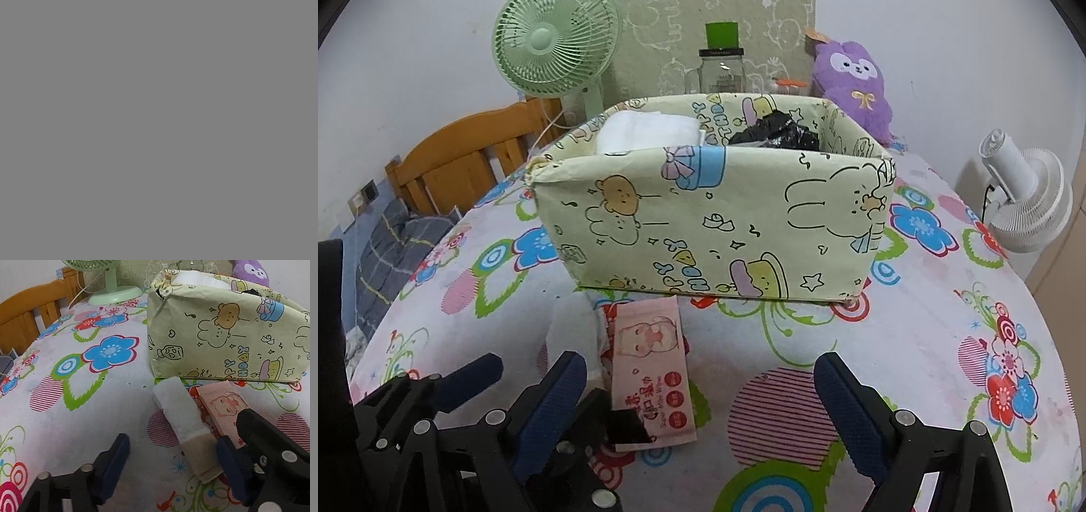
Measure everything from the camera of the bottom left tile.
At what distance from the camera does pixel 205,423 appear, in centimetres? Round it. 13 centimetres
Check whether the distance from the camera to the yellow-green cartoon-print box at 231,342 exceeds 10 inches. no
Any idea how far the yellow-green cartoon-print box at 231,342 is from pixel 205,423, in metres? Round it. 0.08 metres
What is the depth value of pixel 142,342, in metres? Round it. 0.23 metres
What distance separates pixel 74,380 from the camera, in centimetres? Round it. 18 centimetres
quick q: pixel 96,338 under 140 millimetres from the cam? no
